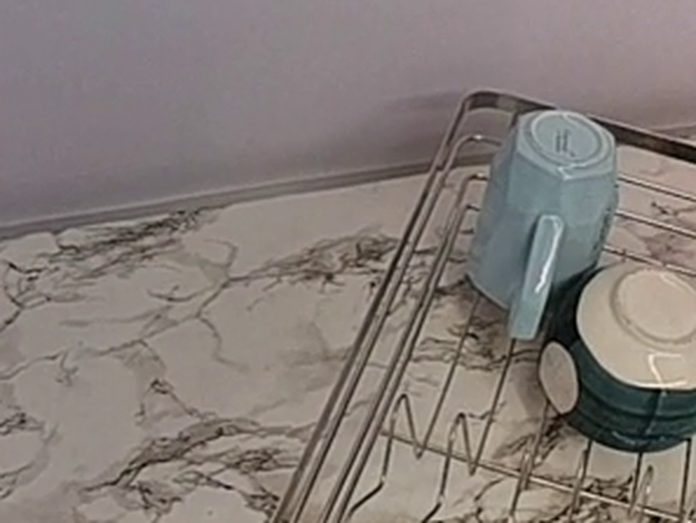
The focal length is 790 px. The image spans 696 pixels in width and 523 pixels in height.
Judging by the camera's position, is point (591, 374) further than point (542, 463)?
No

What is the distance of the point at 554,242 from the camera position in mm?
424

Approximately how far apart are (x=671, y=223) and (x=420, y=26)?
24.8 cm

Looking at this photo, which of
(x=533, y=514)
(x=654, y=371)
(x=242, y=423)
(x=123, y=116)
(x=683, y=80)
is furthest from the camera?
(x=683, y=80)

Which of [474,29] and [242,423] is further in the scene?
[474,29]

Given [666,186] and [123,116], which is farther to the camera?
[666,186]

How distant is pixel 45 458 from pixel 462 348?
0.873ft

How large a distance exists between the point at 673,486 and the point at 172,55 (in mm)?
422

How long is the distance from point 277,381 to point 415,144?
0.24m

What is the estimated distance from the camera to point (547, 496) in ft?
1.42

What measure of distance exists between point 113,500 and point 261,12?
320 mm

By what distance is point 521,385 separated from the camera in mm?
482

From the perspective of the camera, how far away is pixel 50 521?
0.41 meters

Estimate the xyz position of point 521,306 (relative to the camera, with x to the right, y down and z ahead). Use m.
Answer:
(0.096, 0.025, 0.432)

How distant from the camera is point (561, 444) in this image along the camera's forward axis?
17.88 inches

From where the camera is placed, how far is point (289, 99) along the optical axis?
0.56 metres

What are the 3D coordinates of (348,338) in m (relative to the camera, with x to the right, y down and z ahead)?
(0.000, 0.049, 0.503)

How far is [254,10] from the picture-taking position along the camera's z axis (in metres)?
0.50

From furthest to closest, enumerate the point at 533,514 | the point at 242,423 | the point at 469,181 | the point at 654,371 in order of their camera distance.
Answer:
the point at 469,181
the point at 242,423
the point at 533,514
the point at 654,371

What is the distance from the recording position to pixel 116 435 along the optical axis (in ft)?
1.47

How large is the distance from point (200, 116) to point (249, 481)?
0.856 ft

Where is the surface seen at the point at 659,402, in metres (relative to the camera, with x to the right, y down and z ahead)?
(0.163, 0.075, 0.389)

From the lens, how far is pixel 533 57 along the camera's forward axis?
0.59 m
